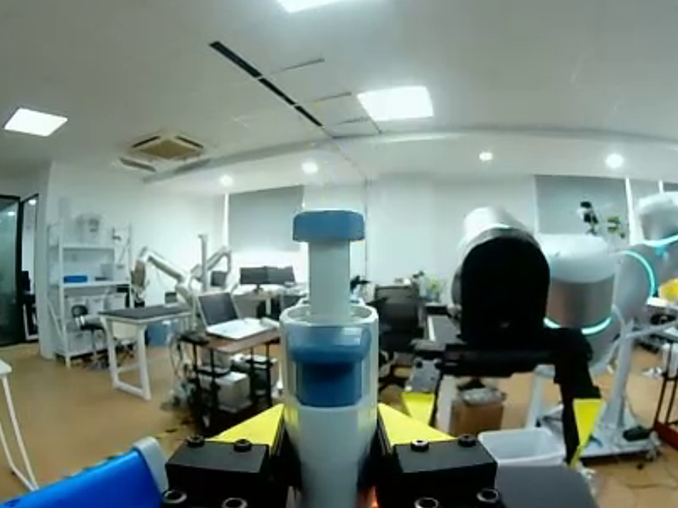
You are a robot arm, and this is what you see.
Calculate the distance from the pipette at column 328, row 478 to point column 59, row 278. Use meters. Use a full sentence.
Answer: Point column 59, row 278 lies at a distance from the pipette at column 328, row 478 of about 4.58m.
Please give distance of point column 184, row 162 from point column 118, row 246. Use meters. Use a full sentence.
Answer: As the crow flies, point column 184, row 162 to point column 118, row 246 is 1.52m.
What's farther from the viewpoint: point column 160, row 389 or the pipette at column 328, row 478? Use a full sentence.
Answer: Of the two, point column 160, row 389 and the pipette at column 328, row 478, the farther is point column 160, row 389.
Between point column 59, row 278 and point column 184, row 162, which is at greater depth? Use a full sentence.
Answer: Between point column 184, row 162 and point column 59, row 278, the one that lies farther from the camera is point column 184, row 162.
Camera-to-point column 231, row 135 range? Use meters. Use a full sentence.
Answer: Point column 231, row 135 is at a depth of 3.72m.
Is point column 275, row 125 at less than 7.5m from the camera?
Answer: Yes
